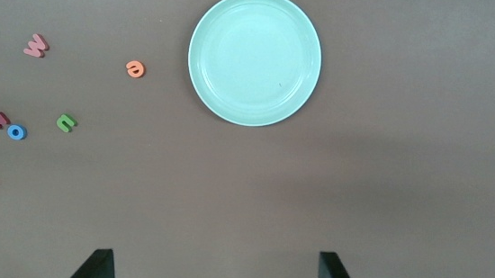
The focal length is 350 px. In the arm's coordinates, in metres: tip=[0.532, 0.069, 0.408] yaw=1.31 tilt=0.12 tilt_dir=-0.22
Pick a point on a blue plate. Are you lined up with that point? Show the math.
Blue plate: pixel (255, 45)
Going straight down, the gripper lands at: (231, 113)
Gap right in the picture ≈ 0.038 m
Gap up in the picture ≈ 0.103 m
Picture right, in the arm's axes = (cos(yaw), sin(yaw)) = (cos(1.31), sin(1.31)) = (0.258, 0.966)
Picture up, in the arm's axes = (-sin(yaw), cos(yaw)) = (-0.966, 0.258)
Move = gap right * picture right + gap up * picture up = 0.038 * (0.258, 0.966) + 0.103 * (-0.966, 0.258) = (-0.090, 0.063) m
Goal = tip + move = (0.532, 0.069) + (-0.090, 0.063) = (0.442, 0.132) m
Length of the move = sqrt((-0.090)^2 + 0.063^2) = 0.110 m
Lined up (within 0.02 m)? 0.110 >= 0.02, so no
